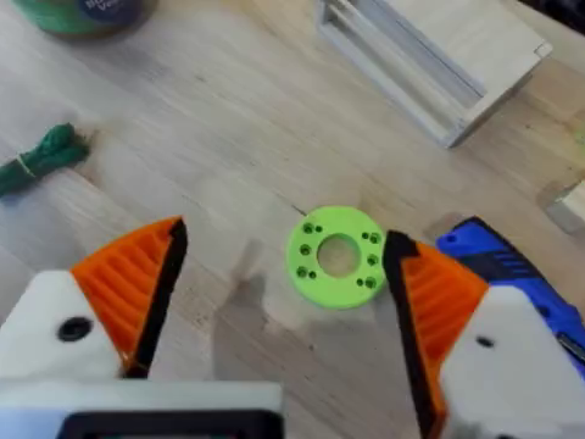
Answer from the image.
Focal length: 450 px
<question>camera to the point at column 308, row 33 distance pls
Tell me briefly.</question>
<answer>The camera is 0.455 m from the point at column 308, row 33.</answer>
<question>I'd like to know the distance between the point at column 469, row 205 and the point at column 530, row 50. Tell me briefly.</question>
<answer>Estimated: 0.143 m.</answer>
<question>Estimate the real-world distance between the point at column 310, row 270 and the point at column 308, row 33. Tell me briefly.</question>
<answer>Just about 0.246 m.</answer>
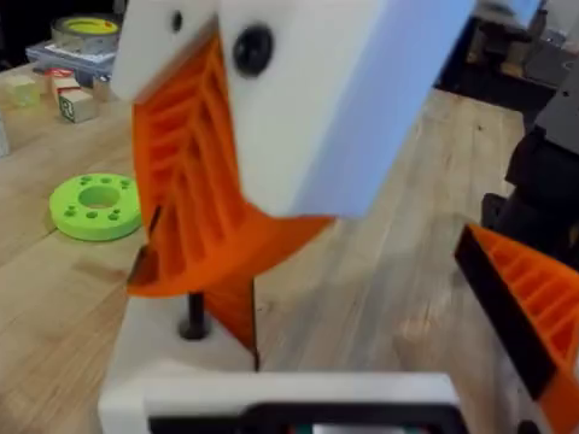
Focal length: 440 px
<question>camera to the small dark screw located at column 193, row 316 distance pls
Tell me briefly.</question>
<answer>The camera is 0.150 m from the small dark screw located at column 193, row 316.</answer>
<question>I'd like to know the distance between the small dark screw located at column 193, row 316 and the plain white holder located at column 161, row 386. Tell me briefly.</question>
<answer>Estimated: 0.049 m.</answer>
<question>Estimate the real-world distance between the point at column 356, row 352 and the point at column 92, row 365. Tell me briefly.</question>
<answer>Just about 0.197 m.</answer>
